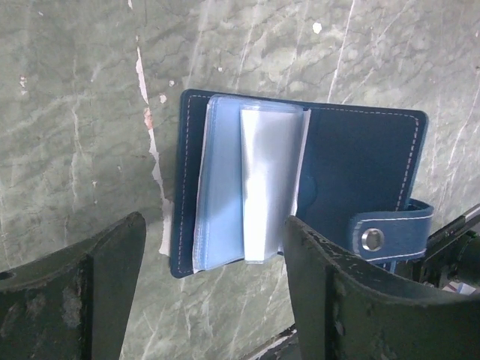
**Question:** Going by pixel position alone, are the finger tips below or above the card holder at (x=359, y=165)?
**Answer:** The finger tips appear below the card holder at (x=359, y=165) in the 2D image.

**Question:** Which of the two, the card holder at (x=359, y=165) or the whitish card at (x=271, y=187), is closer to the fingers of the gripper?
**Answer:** Go with the whitish card.

